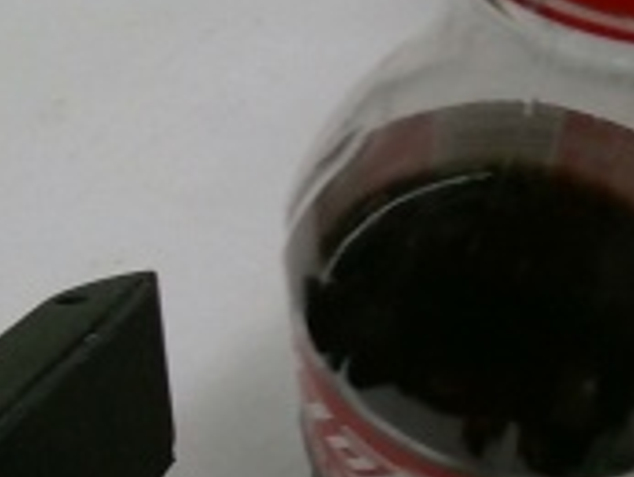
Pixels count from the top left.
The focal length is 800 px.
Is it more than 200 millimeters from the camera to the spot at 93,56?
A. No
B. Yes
B. Yes

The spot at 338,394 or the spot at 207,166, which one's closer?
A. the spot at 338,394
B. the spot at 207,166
A. the spot at 338,394

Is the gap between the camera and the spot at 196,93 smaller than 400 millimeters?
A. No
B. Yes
B. Yes

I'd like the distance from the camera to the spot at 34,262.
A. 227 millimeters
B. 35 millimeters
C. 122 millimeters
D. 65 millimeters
A. 227 millimeters

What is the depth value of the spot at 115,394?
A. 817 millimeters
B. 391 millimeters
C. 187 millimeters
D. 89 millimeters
D. 89 millimeters

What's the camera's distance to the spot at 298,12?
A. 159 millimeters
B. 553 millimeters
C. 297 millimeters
C. 297 millimeters

